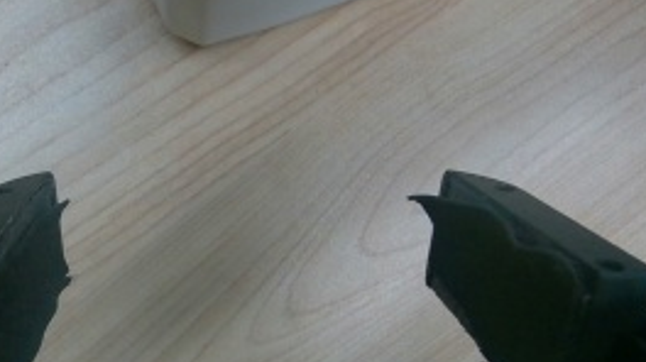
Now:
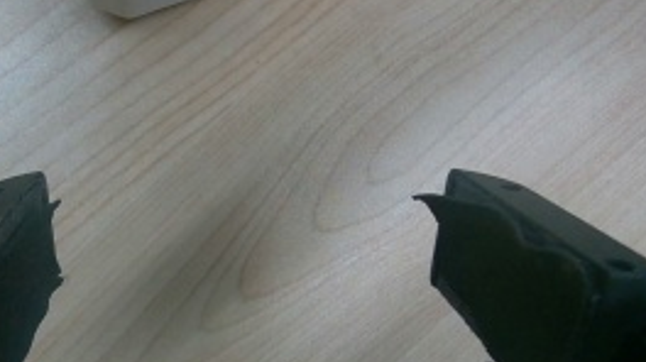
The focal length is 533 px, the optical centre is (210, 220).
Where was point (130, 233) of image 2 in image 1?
[188, 245]
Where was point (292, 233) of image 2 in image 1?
[340, 255]
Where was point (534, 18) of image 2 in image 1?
[579, 66]
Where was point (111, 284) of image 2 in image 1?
[167, 292]
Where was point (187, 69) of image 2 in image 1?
[250, 95]
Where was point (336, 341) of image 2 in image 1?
[376, 360]
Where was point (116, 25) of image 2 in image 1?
[187, 50]
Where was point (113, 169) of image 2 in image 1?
[176, 184]
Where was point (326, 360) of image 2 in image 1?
out of view
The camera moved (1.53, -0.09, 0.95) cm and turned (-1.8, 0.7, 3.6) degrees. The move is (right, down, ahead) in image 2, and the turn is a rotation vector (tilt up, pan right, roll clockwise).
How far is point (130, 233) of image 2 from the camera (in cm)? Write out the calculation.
In image 1: (188, 245)
Lens distortion: small
With the camera's turn undone = (188, 245) rotated by (1.8, -0.7, -3.6) degrees = (183, 230)
Disparity in x = 183 - 130 = 53 px
Pixels from centre = 183 - 210 = -27 px
Depth = (focal length * move right - pixels from centre * move ahead) / disparity = (533 * 1.53 - (-27) * 0.95) / 53 = (815.49 - (-25.65)) / 53 = 841.14 / 53 = 15.9 cm
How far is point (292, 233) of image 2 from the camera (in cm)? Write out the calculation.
In image 1: (340, 255)
Lens distortion: small
With the camera's turn undone = (340, 255) rotated by (1.8, -0.7, -3.6) degrees = (334, 230)
Disparity in x = 334 - 292 = 42 px
Pixels from centre = 334 - 210 = 124 px
Depth = (focal length * move right - pixels from centre * move ahead) / disparity = (533 * 1.53 - 124 * 0.95) / 42 = (815.49 - 117.8) / 42 = 697.69 / 42 = 16.6 cm
